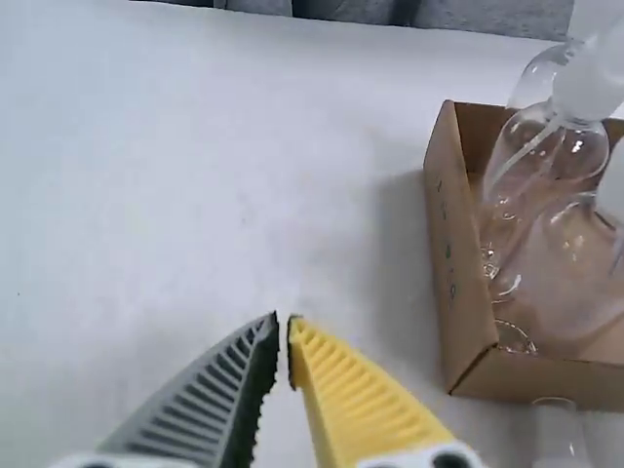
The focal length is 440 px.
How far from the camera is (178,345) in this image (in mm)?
200

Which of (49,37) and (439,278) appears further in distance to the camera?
(49,37)

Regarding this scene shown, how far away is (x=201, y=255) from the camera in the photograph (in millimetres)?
230

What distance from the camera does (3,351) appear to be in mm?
193

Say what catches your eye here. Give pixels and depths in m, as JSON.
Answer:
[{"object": "desk", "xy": [166, 166], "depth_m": 0.267}]

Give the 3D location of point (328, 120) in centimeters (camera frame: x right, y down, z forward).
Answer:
(1.0, -8.0, 30.6)

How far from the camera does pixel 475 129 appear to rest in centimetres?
26.7

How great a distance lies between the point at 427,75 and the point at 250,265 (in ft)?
0.746

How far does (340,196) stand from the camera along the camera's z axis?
10.30 inches

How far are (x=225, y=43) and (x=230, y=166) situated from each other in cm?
14.6

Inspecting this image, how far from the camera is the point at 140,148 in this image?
275 mm

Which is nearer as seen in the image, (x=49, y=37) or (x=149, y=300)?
(x=149, y=300)

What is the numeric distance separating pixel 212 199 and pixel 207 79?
0.120m

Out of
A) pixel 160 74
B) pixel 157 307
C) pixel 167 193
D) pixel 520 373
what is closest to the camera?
pixel 520 373

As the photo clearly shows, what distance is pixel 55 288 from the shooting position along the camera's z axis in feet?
0.699

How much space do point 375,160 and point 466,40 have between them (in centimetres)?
19.5

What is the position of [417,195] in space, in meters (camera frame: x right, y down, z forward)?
(0.064, -0.024, 0.268)

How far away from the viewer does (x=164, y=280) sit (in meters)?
0.220
